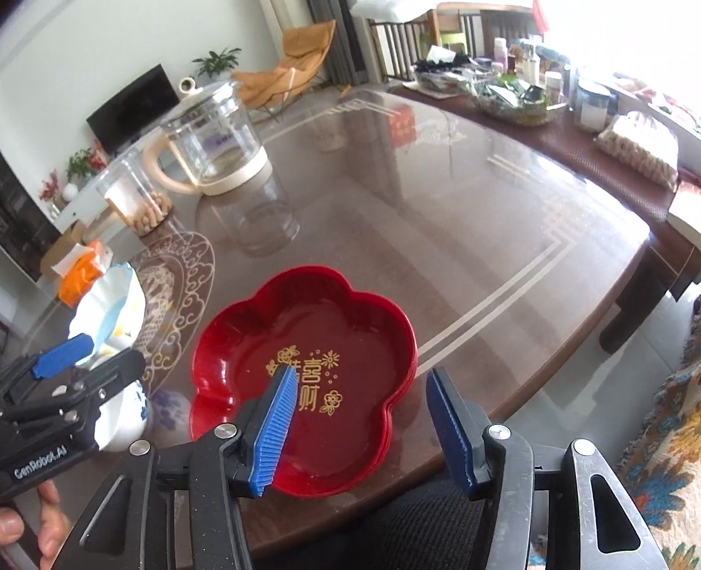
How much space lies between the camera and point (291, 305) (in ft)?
0.879

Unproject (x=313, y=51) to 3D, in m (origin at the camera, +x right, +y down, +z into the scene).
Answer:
(-0.273, -1.665, 1.678)

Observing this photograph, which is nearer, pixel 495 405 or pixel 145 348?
pixel 495 405

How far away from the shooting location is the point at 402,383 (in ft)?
0.590

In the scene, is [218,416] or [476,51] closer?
[218,416]

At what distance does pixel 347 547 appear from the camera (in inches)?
6.37

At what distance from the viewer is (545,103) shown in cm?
44.6

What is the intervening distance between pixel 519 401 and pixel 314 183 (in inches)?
15.02

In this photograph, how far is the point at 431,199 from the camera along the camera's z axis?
0.346m

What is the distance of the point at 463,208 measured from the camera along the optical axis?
0.325 meters

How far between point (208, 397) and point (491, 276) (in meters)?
0.271

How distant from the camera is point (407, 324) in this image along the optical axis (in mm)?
201

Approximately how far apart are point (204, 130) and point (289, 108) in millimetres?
2100

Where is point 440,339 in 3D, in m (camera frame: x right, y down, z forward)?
(0.075, 0.045, 0.242)

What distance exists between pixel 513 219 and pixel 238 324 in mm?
305

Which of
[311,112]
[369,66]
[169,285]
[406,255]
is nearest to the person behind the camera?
[406,255]

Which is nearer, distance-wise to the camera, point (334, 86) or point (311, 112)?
point (311, 112)

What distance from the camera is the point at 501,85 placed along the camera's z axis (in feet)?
1.859

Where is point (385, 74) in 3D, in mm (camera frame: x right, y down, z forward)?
(271, -1699, 2007)

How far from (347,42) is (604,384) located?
265.1 centimetres

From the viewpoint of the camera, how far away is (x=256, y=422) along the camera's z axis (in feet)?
0.265

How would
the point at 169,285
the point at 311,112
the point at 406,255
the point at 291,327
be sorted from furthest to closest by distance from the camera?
1. the point at 311,112
2. the point at 169,285
3. the point at 406,255
4. the point at 291,327

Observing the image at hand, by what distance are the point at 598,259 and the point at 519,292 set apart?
0.364 feet
